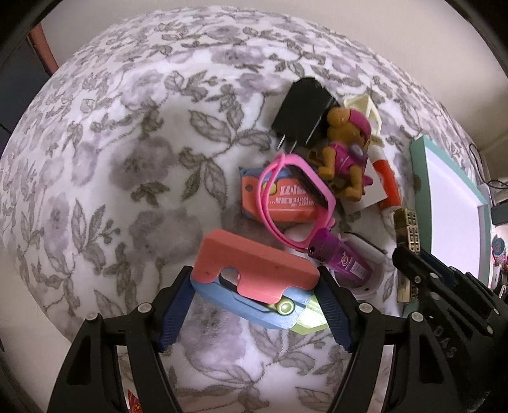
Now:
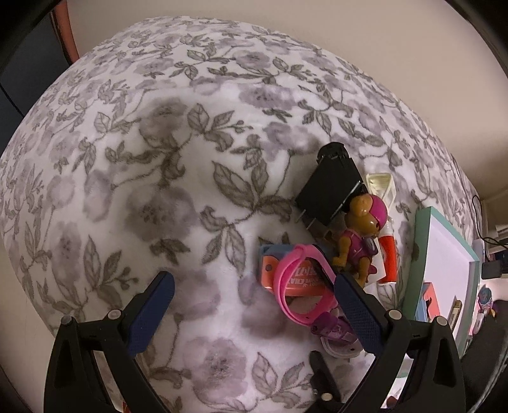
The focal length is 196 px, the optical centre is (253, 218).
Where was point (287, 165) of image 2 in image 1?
[262, 103]
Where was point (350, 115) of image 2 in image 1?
[323, 62]
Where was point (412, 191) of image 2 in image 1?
[401, 126]
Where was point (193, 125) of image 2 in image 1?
[169, 86]
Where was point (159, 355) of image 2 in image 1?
hidden
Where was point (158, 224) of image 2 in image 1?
[139, 171]
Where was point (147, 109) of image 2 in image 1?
[127, 84]
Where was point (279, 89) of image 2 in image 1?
[249, 48]
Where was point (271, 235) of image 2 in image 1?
[252, 164]
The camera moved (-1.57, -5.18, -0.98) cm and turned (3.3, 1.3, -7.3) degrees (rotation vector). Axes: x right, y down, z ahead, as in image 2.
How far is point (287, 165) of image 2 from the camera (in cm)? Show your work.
Same point in image 1: (262, 103)
Lens distortion: too large to triangulate
Estimated depth ≈ 19.6 cm
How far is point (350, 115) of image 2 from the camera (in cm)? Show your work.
Same point in image 1: (323, 62)
Lens distortion: too large to triangulate
Estimated depth ≈ 23.0 cm
